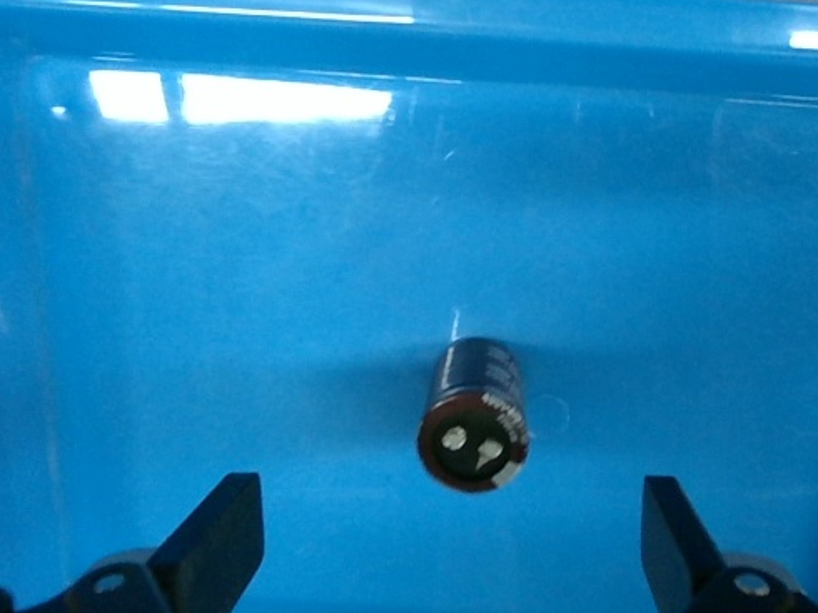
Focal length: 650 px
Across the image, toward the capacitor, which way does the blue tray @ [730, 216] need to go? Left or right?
left

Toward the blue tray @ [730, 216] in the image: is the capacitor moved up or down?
up

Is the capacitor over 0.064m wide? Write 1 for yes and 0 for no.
0

